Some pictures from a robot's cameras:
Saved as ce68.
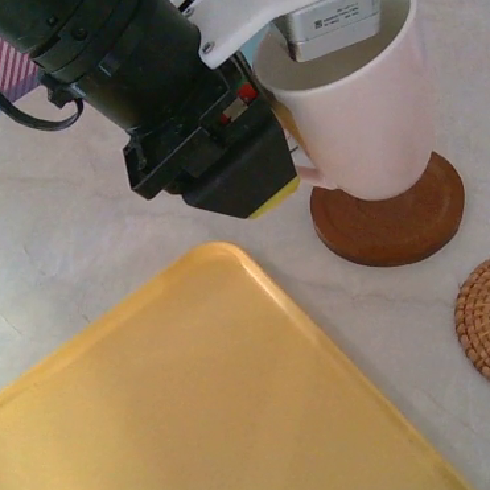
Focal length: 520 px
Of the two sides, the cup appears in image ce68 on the right.
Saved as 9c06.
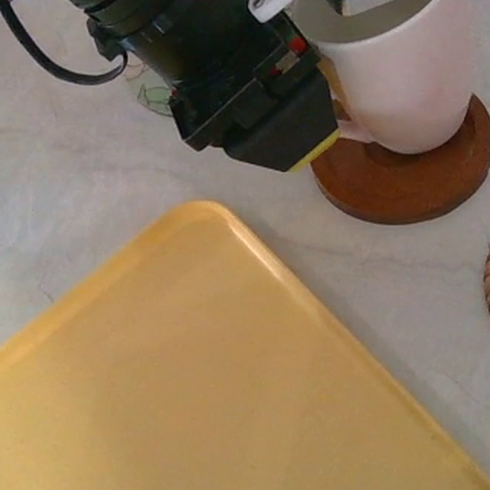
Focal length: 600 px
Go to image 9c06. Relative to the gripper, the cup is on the right.
